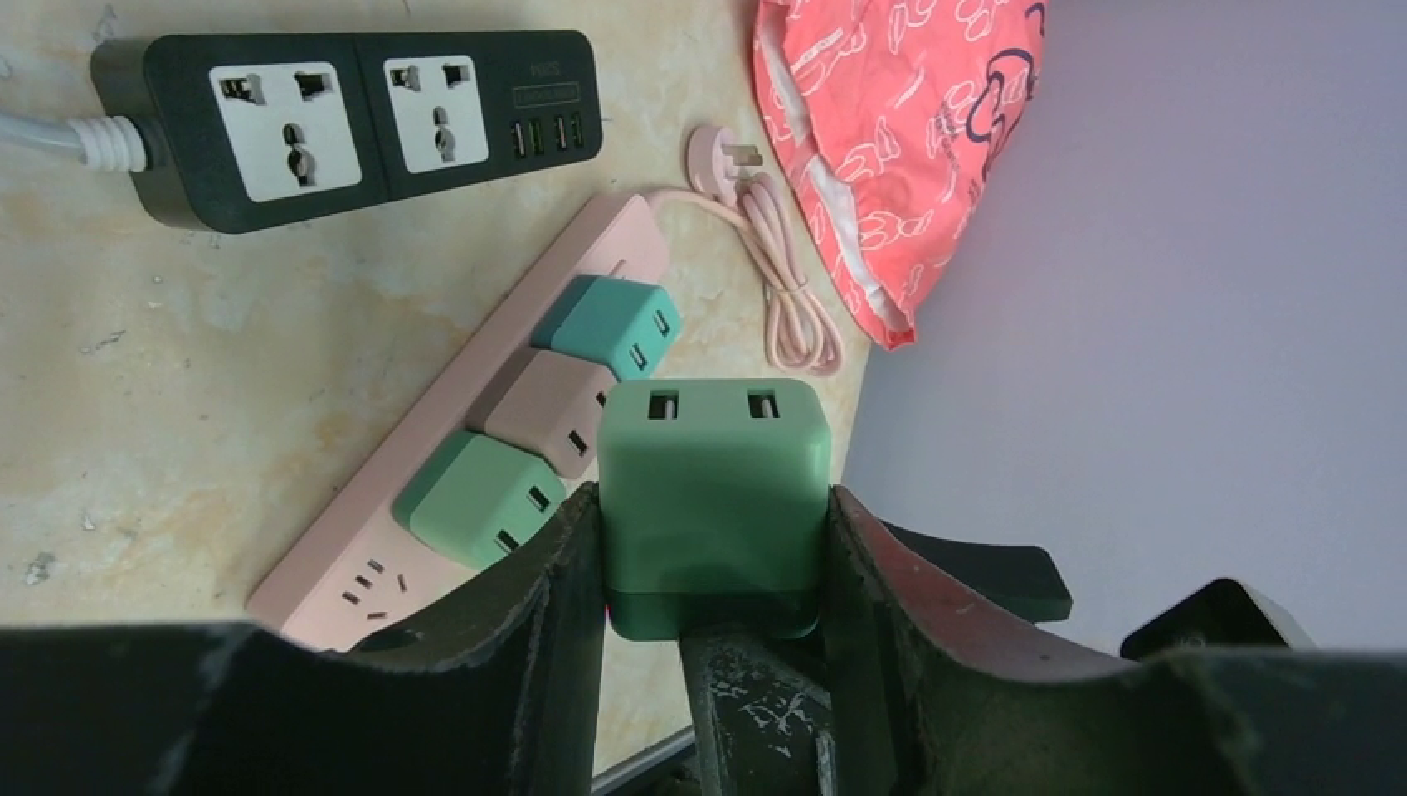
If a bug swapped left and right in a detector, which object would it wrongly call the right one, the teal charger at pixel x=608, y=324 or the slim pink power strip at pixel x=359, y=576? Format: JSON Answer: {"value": "the slim pink power strip"}
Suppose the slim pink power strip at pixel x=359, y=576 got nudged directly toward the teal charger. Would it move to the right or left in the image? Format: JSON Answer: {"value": "right"}
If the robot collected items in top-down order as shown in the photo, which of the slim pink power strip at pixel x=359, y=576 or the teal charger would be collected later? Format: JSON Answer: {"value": "the slim pink power strip"}
